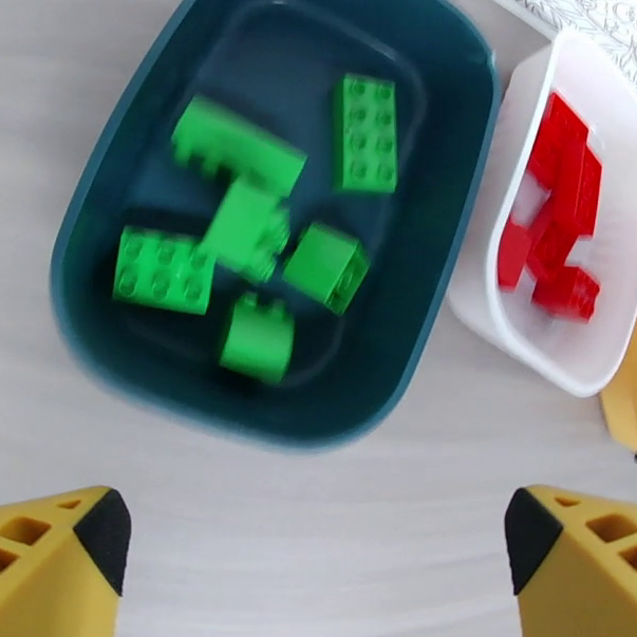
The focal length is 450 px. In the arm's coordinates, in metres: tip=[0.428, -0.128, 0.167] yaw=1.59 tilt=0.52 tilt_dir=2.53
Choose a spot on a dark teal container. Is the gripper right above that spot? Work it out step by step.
Dark teal container: at (289, 427)
Where the gripper would land: (231, 417)
Gap right in the picture ≈ 0.027 m
Gap up in the picture ≈ -0.009 m
Picture right, in the arm's axes = (cos(yaw), sin(yaw)) = (cos(1.59), sin(1.59)) = (-0.019, 1.000)
Picture up, in the arm's axes = (-sin(yaw), cos(yaw)) = (-1.000, -0.019)
Move = gap right * picture right + gap up * picture up = 0.027 * (-0.019, 1.000) + (-0.009) * (-1.000, -0.019) = (0.008, 0.027) m
Goal = tip + move = (0.428, -0.128) + (0.008, 0.027) = (0.436, -0.101) m
Distance to move = sqrt(0.008^2 + 0.027^2) = 0.028 m
Lined up (within 0.02 m)? 0.028 >= 0.02, so no
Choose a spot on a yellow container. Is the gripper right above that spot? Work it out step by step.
Yellow container: at (634, 412)
Where the gripper would land: (231, 417)
Gap right in the picture ≈ 0.319 m
Gap up in the picture ≈ -0.043 m
Picture right, in the arm's axes = (cos(yaw), sin(yaw)) = (cos(1.59), sin(1.59)) = (-0.019, 1.000)
Picture up, in the arm's axes = (-sin(yaw), cos(yaw)) = (-1.000, -0.019)
Move = gap right * picture right + gap up * picture up = 0.319 * (-0.019, 1.000) + (-0.043) * (-1.000, -0.019) = (0.037, 0.320) m
Goal = tip + move = (0.428, -0.128) + (0.037, 0.320) = (0.465, 0.192) m
Distance to move = sqrt(0.037^2 + 0.320^2) = 0.322 m
Lined up (within 0.02 m)? 0.322 >= 0.02, so no
